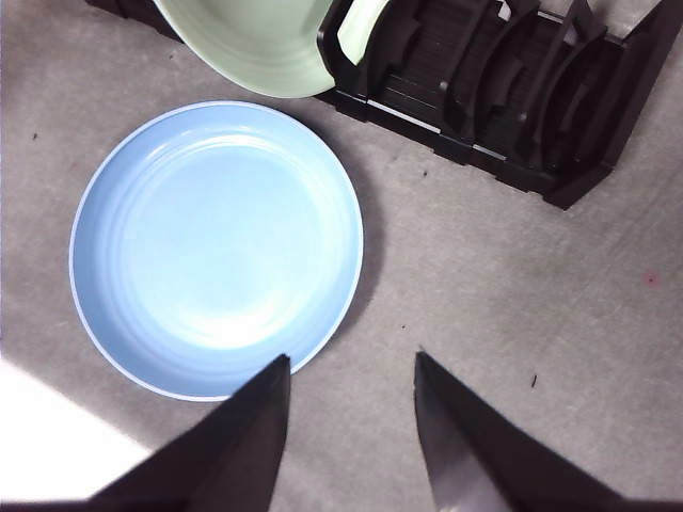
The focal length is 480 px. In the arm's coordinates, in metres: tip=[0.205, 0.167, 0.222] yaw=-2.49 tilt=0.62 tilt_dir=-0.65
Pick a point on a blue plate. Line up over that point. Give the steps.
Blue plate: pixel (213, 245)
Going straight down, the gripper lands at: (404, 366)
Error right in the image ≈ -0.133 m
Error up in the image ≈ 0.083 m
Image right, in the arm's axes = (cos(yaw), sin(yaw)) = (cos(-2.49), sin(-2.49)) = (-0.795, -0.606)
Image up, in the arm's axes = (-sin(yaw), cos(yaw)) = (0.606, -0.795)
Move = error right × image right + error up × image up = -0.133 × (-0.795, -0.606) + 0.083 × (0.606, -0.795) = (0.156, 0.015) m
New position = tip + move = (0.205, 0.167) + (0.156, 0.015) = (0.361, 0.182) m
Length of the move = √(0.156² + 0.015²) = 0.157 m
Lined up already (within 0.02 m)? 0.157 ≥ 0.02, so no
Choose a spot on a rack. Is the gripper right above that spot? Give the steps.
Rack: pixel (503, 96)
Going straight down, the gripper lands at: (404, 366)
Error right in the image ≈ 0.069 m
Error up in the image ≈ 0.179 m
Image right, in the arm's axes = (cos(yaw), sin(yaw)) = (cos(-2.49), sin(-2.49)) = (-0.795, -0.606)
Image up, in the arm's axes = (-sin(yaw), cos(yaw)) = (0.606, -0.795)
Move = error right × image right + error up × image up = 0.069 × (-0.795, -0.606) + 0.179 × (0.606, -0.795) = (0.054, -0.184) m
New position = tip + move = (0.205, 0.167) + (0.054, -0.184) = (0.259, -0.017) m
Length of the move = √(0.054² + (-0.184)²) = 0.192 m
Lined up (within 0.02 m)? 0.192 ≥ 0.02, so no
